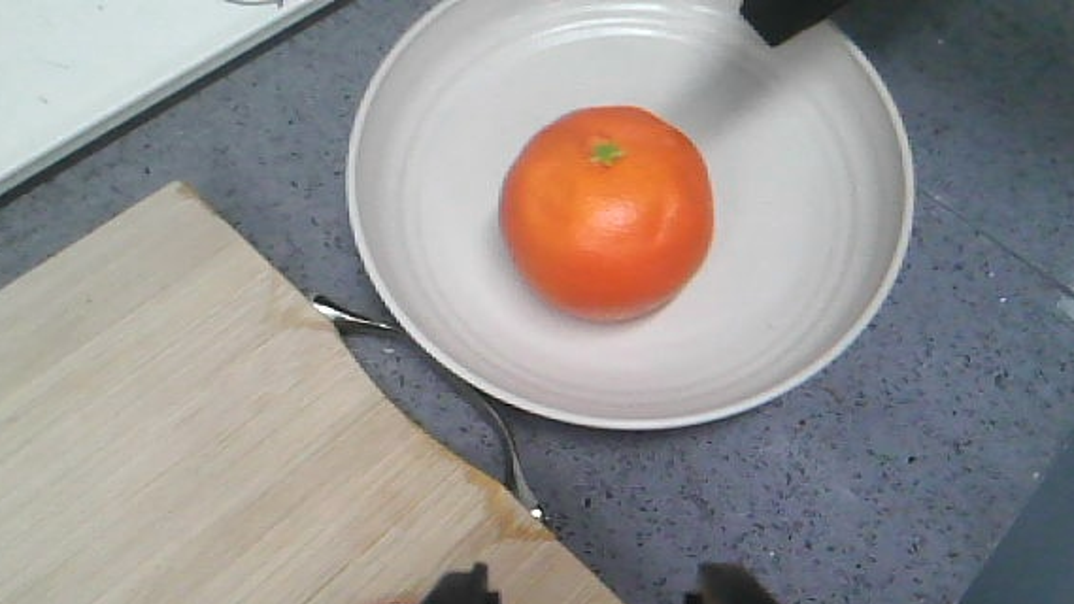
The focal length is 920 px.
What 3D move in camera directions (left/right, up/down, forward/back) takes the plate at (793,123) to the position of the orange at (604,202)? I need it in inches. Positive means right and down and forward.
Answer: -3.1, +2.1, -3.5
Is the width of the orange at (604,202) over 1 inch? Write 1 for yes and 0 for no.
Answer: 1
